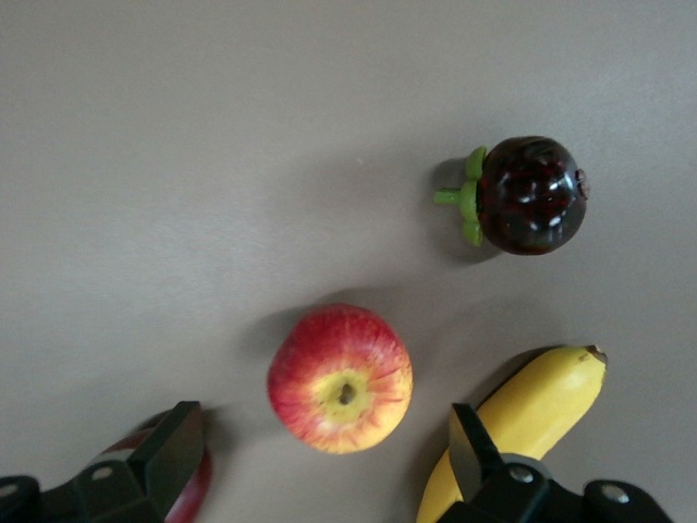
For the banana to end up at the apple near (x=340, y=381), does it shift right or left?
Left.
For grasp planning: is the width of the apple more than 87mm?
No.
